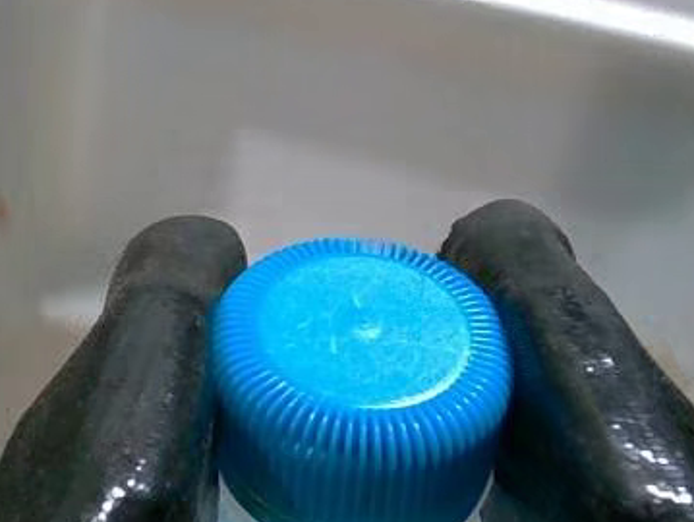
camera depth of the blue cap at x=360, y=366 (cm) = 7.3
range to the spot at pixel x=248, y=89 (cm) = 38.5
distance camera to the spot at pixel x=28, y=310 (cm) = 39.0
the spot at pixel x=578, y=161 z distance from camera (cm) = 38.8
